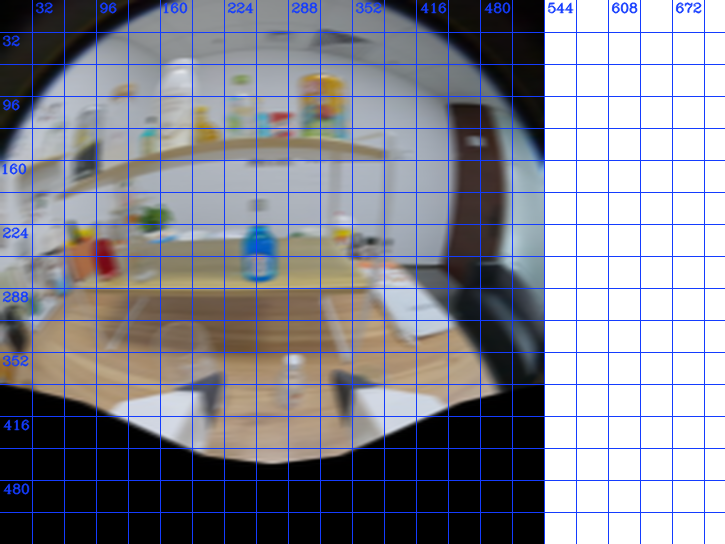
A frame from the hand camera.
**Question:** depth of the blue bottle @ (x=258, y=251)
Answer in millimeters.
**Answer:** 247

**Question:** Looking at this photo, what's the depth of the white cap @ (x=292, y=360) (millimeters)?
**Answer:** 228

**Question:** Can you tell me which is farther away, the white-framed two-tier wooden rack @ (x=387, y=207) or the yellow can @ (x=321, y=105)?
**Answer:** white-framed two-tier wooden rack

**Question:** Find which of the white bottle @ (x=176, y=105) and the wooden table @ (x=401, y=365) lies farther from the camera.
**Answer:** wooden table

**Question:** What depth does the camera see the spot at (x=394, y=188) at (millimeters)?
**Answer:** 1875

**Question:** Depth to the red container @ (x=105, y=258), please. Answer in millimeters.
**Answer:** 258

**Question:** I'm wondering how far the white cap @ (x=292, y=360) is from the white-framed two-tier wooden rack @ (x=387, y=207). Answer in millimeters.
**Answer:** 204

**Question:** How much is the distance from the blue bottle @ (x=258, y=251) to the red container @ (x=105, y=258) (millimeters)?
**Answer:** 248

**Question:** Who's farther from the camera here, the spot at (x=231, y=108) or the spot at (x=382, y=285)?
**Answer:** spot at (x=382, y=285)

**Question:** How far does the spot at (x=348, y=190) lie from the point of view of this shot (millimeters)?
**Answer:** 1909

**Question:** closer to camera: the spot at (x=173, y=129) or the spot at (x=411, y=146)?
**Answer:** spot at (x=173, y=129)

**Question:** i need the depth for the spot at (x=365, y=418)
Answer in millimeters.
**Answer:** 69

